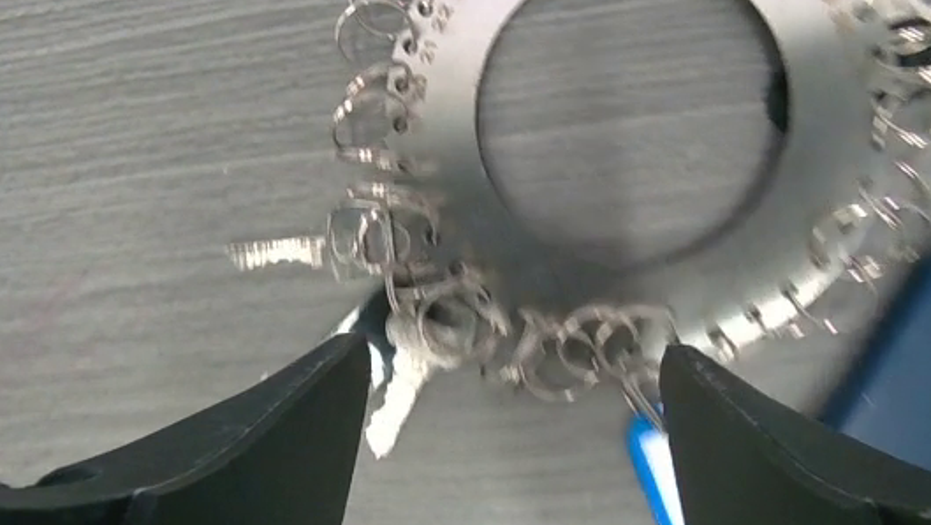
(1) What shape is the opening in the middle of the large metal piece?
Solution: The opening is round.
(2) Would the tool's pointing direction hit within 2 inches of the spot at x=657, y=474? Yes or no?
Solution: no
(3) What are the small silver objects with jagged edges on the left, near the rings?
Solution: Keys
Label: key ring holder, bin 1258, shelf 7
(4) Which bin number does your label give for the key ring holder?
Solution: Bin 1258
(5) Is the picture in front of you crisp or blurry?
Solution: It is somewhat blurry, especially around the lower rings.
